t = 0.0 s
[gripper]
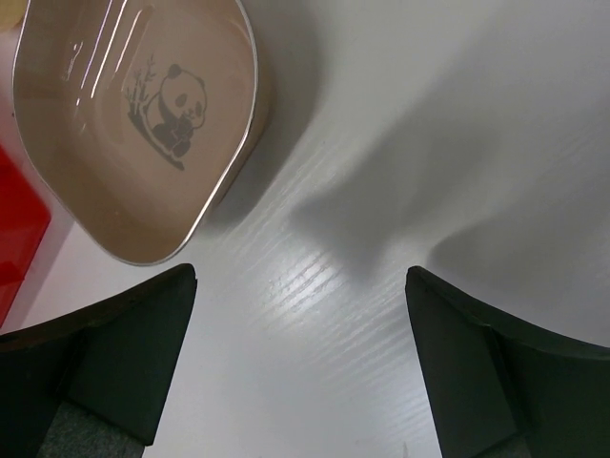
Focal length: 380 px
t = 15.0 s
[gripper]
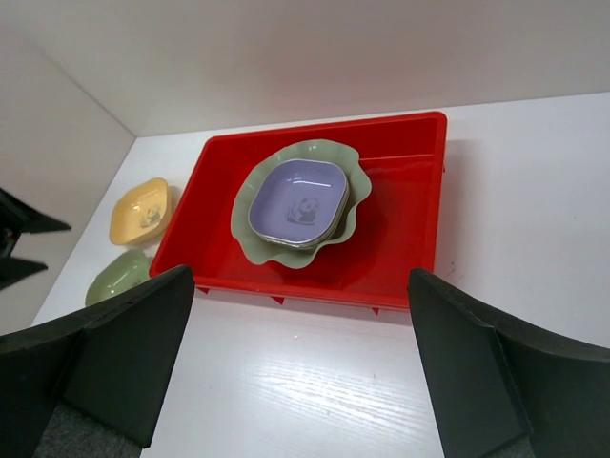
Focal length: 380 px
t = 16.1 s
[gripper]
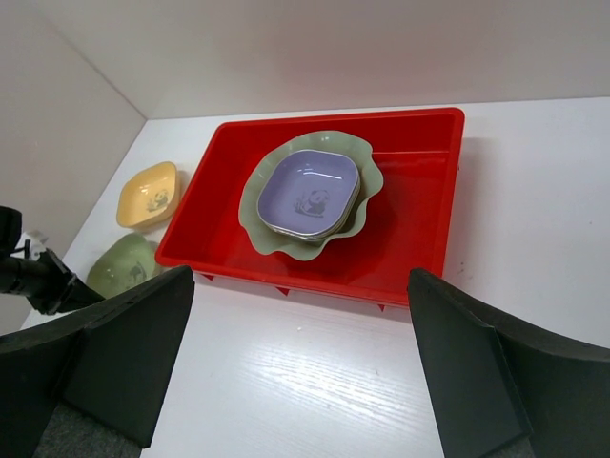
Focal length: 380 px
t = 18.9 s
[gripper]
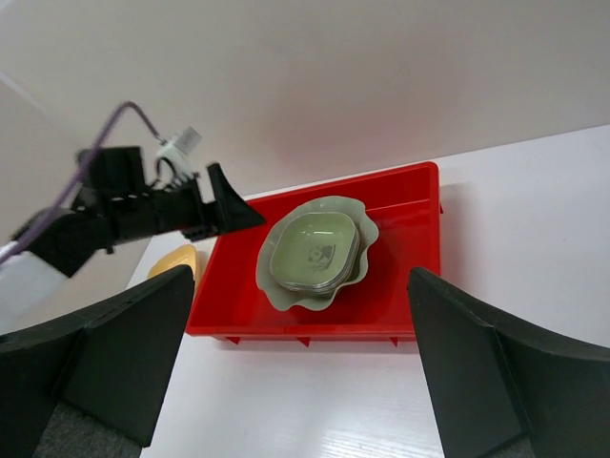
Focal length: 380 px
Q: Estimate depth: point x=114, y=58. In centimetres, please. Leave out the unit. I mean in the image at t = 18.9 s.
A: 66.9
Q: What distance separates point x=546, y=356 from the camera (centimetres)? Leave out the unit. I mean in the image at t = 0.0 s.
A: 6.1
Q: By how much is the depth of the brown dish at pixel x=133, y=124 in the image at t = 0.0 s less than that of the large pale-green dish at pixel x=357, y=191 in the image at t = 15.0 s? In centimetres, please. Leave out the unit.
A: 32.5
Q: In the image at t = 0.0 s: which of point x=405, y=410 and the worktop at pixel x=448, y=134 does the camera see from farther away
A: point x=405, y=410
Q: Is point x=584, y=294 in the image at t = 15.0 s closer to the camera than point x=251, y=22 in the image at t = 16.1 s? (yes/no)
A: Yes.
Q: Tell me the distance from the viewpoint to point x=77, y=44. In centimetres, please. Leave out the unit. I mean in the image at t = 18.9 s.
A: 66.0
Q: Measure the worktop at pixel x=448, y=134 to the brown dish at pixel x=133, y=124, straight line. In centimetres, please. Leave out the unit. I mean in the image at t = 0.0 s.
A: 17.3
